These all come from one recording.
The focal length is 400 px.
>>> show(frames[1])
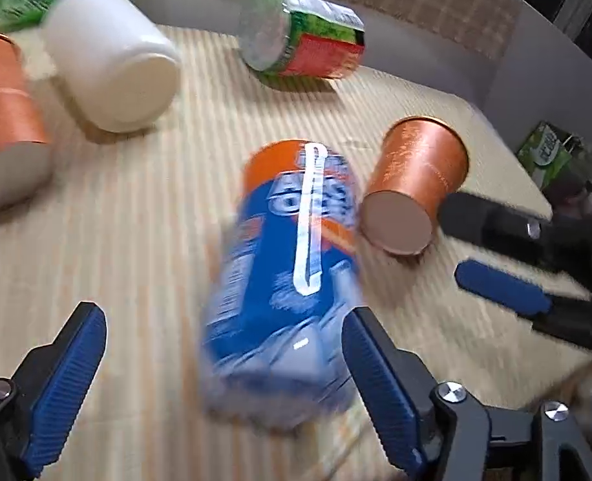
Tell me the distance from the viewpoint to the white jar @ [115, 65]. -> Its depth is about 7.1 inches.
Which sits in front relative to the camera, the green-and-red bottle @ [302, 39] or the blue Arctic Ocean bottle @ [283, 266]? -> Looks like the blue Arctic Ocean bottle.
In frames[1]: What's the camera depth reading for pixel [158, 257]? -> Maybe 7.5 inches.
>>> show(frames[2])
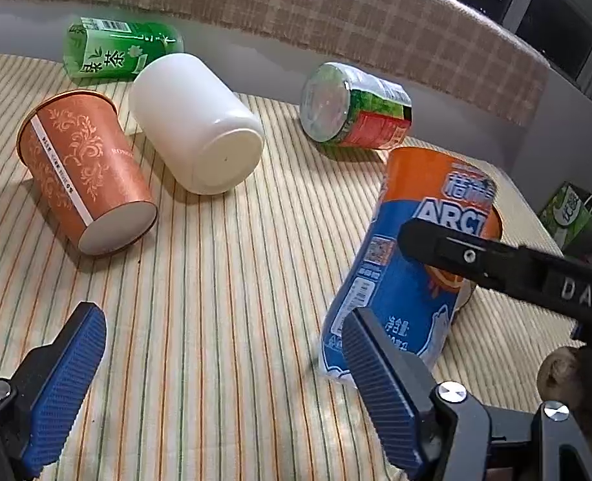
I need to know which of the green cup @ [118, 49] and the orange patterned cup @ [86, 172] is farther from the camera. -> The green cup is further away.
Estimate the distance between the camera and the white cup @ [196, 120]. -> The camera is 9.3 inches from the white cup @ [196, 120].
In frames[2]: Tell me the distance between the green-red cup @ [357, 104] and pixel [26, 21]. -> The distance is about 14.4 inches.
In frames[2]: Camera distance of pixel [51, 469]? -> The depth is 5.0 inches.
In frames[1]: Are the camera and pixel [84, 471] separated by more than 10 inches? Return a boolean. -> false
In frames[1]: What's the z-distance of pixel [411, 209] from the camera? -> 9.0 inches from the camera.
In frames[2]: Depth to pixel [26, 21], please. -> Depth: 12.3 inches.
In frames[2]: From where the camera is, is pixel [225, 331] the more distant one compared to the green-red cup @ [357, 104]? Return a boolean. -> false
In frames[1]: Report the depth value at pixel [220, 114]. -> It's about 11.1 inches away.
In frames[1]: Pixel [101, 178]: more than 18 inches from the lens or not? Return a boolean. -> false
